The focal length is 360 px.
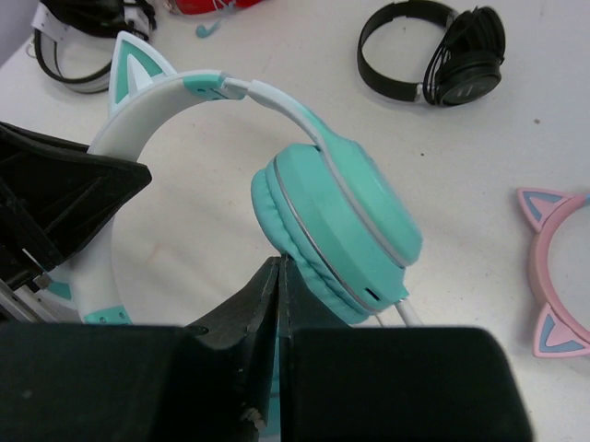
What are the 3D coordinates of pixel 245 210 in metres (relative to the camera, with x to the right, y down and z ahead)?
(-0.059, -0.019, 0.433)

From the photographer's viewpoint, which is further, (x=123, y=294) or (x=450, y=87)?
(x=123, y=294)

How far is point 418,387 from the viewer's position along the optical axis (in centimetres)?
3.1

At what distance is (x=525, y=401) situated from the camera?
34.1 cm

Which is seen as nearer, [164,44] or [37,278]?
[37,278]

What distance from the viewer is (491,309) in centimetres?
36.8

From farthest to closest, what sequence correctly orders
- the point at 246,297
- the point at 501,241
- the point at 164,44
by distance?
the point at 164,44
the point at 501,241
the point at 246,297

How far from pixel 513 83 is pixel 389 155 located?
180 mm

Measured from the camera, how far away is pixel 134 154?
0.227 m

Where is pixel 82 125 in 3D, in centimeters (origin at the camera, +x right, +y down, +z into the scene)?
(-29.8, -14.1, 50.1)

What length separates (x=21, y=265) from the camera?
0.173m

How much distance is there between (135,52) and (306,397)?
22.8cm

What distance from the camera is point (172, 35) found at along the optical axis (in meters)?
0.528

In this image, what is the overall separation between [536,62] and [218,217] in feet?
1.436

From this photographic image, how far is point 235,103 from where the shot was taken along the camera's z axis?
47.9cm

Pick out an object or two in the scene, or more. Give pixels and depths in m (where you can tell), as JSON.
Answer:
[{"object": "thin white cable", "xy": [407, 315]}, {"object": "teal over-ear headphones", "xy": [339, 226], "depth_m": 0.145}]

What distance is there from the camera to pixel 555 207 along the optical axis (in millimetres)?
366

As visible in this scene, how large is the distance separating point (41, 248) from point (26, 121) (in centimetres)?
45.5
